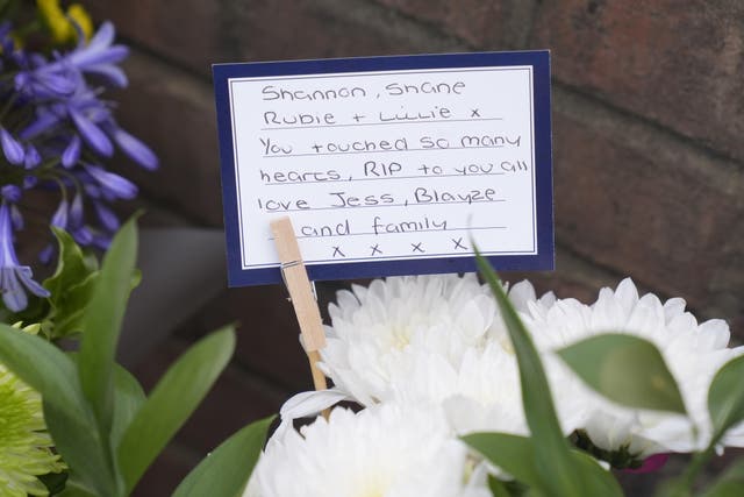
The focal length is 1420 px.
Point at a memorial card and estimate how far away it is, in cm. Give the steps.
Location: (388, 163)
Edges: (221, 165), (549, 161)
Apparent span = sqrt((549 - 221)^2 + (165 - 161)^2) = 328 px
Physical span: about 10.4 cm
Depth = focal length * physical span / apparent span = 1420 * 10.4 / 328 = 45.0 cm
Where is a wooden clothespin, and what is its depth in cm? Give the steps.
Location: (301, 296)
Edges: (280, 219), (324, 414)
Apparent span = sqrt((324 - 280)^2 + (414 - 219)^2) = 200 px
Physical span: about 6.4 cm
Depth = focal length * physical span / apparent span = 1420 * 6.4 / 200 = 45.4 cm
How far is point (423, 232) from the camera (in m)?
0.456
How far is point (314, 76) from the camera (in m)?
0.445
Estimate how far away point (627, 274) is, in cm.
59.1
